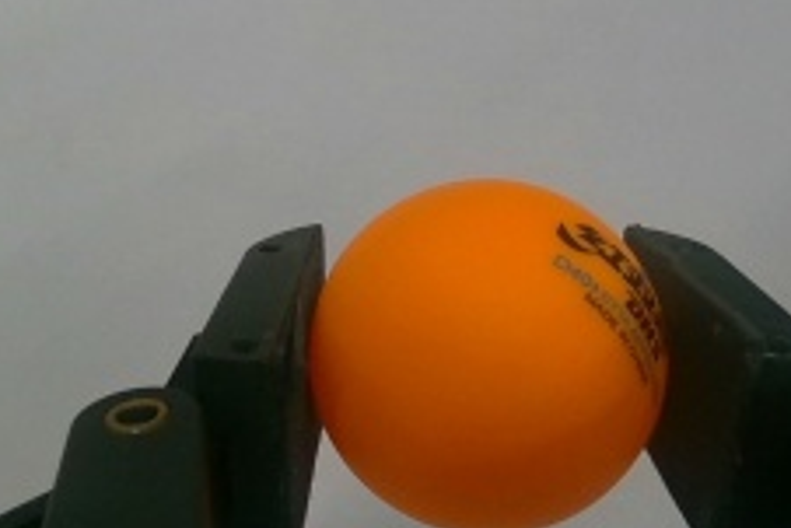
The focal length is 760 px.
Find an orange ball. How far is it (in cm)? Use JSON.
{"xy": [491, 358], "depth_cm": 8.0}
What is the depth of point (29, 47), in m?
0.206
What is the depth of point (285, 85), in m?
0.221
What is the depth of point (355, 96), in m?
0.225
